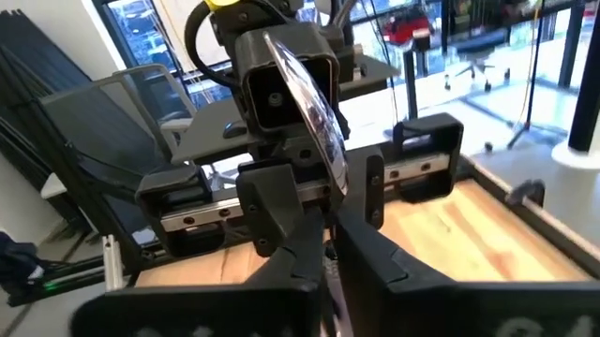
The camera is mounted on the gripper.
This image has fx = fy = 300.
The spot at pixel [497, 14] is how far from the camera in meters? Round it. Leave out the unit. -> 2.0
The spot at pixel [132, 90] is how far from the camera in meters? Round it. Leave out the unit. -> 1.8
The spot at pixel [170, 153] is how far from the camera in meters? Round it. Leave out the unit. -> 1.9
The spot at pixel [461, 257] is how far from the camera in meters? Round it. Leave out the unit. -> 0.5
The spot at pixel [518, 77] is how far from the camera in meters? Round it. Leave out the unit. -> 3.1
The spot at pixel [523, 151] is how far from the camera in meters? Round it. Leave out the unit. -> 2.1
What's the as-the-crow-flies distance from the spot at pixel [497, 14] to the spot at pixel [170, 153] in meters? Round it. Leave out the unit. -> 2.3
